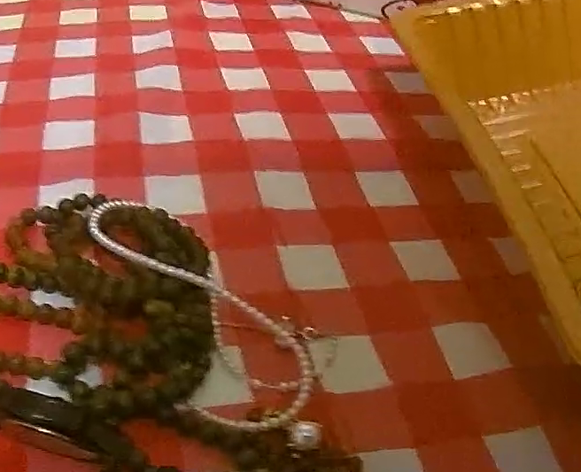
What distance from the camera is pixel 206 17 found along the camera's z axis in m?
0.457

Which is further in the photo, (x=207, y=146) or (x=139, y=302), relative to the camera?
(x=207, y=146)

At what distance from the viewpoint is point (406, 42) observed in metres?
0.346

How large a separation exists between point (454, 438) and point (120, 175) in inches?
7.65

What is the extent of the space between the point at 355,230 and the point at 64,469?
0.557 ft

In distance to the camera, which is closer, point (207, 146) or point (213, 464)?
point (213, 464)

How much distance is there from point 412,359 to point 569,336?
6.5 cm

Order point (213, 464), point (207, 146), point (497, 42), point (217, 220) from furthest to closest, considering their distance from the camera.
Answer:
point (497, 42) > point (207, 146) > point (217, 220) > point (213, 464)

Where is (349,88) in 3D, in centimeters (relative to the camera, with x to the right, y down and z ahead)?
(3.7, -9.2, 40.4)

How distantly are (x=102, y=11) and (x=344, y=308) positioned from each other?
0.313 m

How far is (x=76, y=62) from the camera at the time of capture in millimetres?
390

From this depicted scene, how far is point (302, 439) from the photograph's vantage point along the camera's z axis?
7.94 inches

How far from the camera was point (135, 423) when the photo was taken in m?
0.210

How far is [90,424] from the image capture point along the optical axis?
188mm

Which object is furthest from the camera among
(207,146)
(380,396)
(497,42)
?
(497,42)

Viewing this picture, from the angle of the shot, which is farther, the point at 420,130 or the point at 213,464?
the point at 420,130

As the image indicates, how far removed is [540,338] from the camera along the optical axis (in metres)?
0.266

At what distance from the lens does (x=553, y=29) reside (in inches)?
14.79

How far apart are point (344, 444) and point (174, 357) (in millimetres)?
66

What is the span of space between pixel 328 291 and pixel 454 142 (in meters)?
0.151

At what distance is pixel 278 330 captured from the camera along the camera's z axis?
0.237 m

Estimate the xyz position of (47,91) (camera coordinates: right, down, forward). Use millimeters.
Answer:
(-140, -87, 362)

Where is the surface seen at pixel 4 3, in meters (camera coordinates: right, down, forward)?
(-0.216, -0.186, 0.455)
